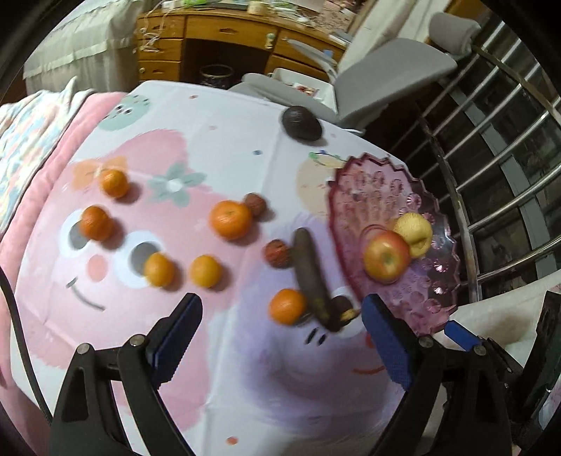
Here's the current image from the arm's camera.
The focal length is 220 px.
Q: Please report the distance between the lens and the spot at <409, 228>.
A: 255 mm.
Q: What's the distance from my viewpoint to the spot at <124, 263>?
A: 202 mm.
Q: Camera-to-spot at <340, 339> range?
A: 242 mm.
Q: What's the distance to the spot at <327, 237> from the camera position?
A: 293 mm.
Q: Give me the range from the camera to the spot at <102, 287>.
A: 182 mm.
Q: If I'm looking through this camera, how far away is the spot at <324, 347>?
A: 233 mm.
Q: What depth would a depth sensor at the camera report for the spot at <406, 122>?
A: 640 mm.
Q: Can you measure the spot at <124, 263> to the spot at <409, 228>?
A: 360 mm.
